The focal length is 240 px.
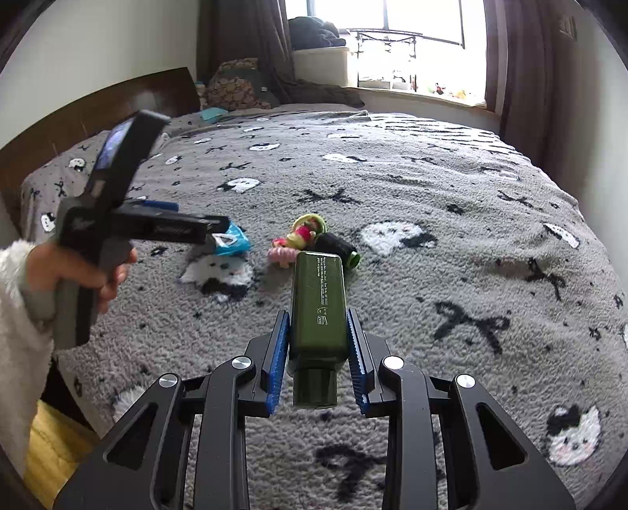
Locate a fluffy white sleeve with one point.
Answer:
(18, 314)

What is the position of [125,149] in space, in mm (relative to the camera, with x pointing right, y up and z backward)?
(-137, 77, -127)

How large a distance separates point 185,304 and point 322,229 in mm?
173

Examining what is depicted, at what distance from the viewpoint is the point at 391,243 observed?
27.8 centimetres

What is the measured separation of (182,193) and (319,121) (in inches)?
26.59

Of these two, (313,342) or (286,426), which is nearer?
(313,342)

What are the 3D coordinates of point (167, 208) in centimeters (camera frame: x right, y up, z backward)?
(-18.1, 5.8, -25.9)

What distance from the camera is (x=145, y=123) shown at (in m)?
0.13

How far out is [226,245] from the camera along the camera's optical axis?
0.27 m

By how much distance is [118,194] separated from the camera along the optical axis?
0.435 ft

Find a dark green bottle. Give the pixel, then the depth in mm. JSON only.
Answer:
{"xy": [319, 310], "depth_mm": 104}

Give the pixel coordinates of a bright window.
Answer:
(414, 45)

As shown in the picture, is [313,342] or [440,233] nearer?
[313,342]

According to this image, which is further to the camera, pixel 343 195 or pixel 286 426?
pixel 343 195

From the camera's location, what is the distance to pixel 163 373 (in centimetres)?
16.5

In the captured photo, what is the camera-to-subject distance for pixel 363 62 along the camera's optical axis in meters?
1.36

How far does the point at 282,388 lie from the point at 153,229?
152 mm

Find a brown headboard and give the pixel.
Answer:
(97, 112)

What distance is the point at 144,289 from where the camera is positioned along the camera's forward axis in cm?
24.5

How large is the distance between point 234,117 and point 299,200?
4.148ft

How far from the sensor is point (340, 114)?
951 millimetres
